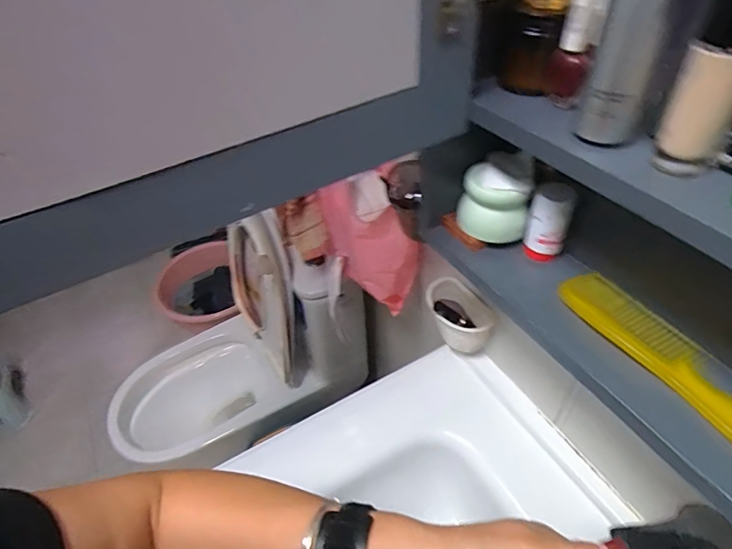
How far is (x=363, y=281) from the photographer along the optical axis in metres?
0.827

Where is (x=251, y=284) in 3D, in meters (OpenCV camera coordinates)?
(-0.334, 0.031, 1.362)

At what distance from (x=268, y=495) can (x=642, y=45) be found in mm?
400

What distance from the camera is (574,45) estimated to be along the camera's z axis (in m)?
0.368

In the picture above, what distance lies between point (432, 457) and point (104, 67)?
26.42 inches

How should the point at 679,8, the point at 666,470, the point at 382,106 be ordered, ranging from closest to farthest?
1. the point at 679,8
2. the point at 382,106
3. the point at 666,470

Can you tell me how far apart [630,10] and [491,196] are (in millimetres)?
206

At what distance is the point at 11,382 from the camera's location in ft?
6.028

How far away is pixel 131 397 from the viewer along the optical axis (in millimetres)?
1351

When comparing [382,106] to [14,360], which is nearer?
[382,106]

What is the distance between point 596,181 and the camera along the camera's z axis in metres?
0.329

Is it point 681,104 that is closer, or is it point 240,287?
point 681,104

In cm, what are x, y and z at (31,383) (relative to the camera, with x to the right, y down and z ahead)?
(-135.4, 44.2, 188.6)

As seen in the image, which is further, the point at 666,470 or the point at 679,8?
the point at 666,470

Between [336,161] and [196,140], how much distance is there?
0.375 feet

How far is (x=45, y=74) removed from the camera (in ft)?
0.615

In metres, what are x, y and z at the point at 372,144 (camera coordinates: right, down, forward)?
(0.005, -0.106, 0.379)

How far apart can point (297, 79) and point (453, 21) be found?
14.8 centimetres

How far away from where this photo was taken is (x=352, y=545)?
305 mm

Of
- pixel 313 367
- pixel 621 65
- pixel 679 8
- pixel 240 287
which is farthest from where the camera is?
pixel 240 287

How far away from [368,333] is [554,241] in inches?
31.48

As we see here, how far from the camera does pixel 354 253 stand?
31.68 inches

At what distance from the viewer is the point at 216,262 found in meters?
2.214
